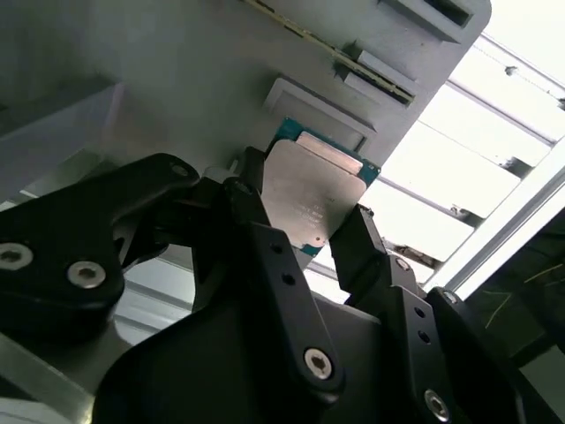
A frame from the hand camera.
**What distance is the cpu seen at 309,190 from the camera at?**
5.8 in.

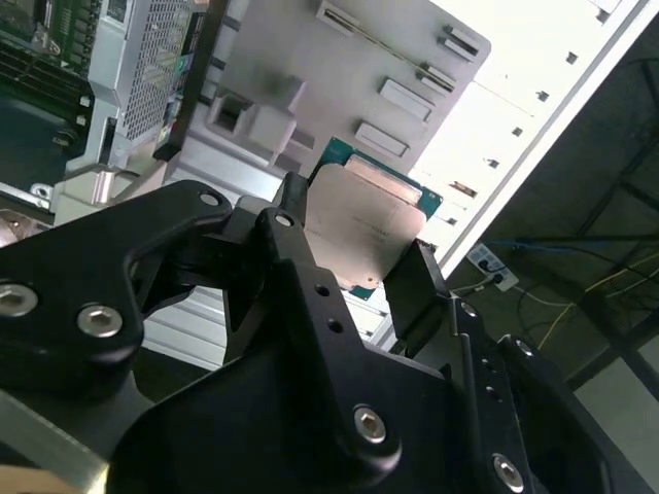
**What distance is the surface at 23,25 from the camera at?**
14.6 in.

